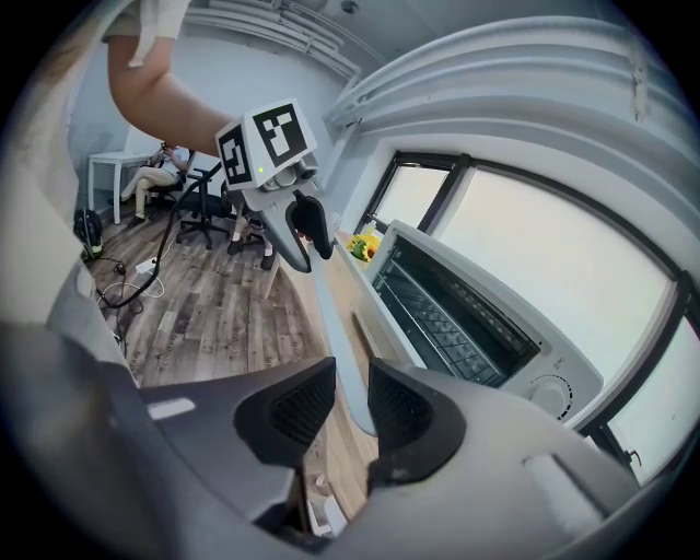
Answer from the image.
distance to the spot at pixel <475, 241> minus distance to the handle at <328, 318>	84cm
closer: the spot at pixel <284, 286> or the spot at pixel <416, 280>	The spot at pixel <416, 280>
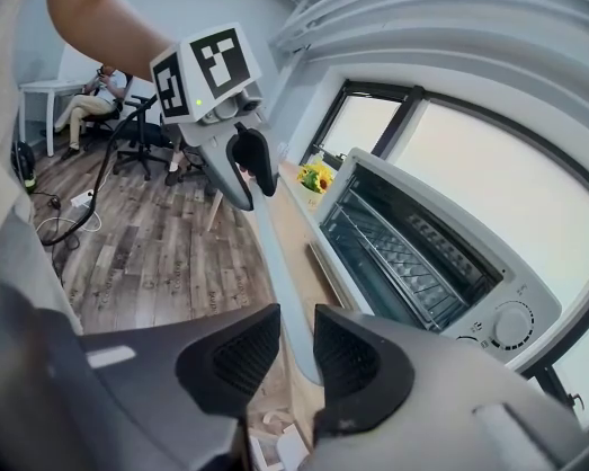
distance to the spot at pixel <167, 166> minus distance to the spot at pixel <230, 130>	157cm
closer: the spot at pixel <413, 299> or the spot at pixel <186, 124>	The spot at pixel <186, 124>
